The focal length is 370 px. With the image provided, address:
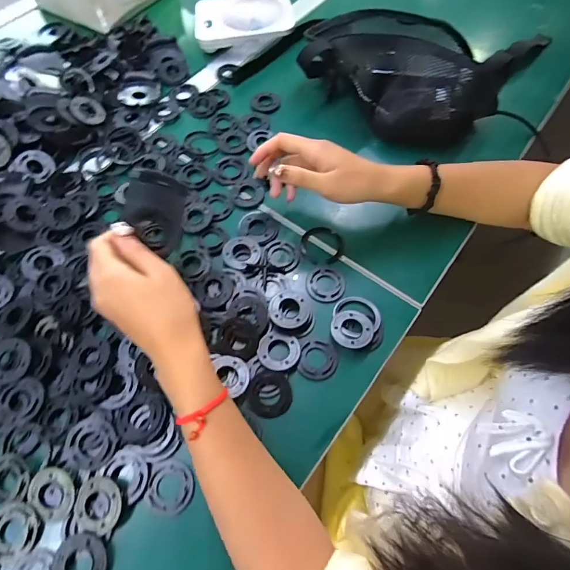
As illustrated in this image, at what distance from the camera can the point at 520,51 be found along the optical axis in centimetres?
57.7

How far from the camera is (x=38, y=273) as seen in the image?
1.375 feet

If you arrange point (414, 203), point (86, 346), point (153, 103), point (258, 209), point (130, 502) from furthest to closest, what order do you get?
point (153, 103) > point (258, 209) > point (414, 203) > point (86, 346) > point (130, 502)

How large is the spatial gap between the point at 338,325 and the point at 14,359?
0.335 meters

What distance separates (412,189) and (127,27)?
1.873 ft

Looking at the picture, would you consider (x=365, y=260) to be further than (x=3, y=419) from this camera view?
Yes

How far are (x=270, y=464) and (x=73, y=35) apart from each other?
2.502ft

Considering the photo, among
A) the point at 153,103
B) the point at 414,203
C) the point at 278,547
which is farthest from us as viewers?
the point at 153,103

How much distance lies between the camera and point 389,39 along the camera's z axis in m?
0.491

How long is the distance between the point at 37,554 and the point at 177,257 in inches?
11.81

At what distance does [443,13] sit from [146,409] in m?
1.022

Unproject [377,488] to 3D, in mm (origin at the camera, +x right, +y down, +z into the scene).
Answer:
(106, 234, 443)

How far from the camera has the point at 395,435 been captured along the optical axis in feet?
1.537

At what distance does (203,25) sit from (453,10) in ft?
1.993

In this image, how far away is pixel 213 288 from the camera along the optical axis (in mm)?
424

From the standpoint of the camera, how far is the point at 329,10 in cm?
74.6

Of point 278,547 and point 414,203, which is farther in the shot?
point 414,203

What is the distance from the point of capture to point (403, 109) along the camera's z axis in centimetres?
49.3

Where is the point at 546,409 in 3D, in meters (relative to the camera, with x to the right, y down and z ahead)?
(0.201, 0.095, 0.299)

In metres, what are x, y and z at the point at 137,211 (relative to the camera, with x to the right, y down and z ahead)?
(-0.138, -0.069, 0.343)

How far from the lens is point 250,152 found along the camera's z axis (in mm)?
519

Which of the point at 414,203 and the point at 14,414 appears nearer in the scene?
the point at 14,414

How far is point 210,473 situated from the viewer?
29.7 centimetres
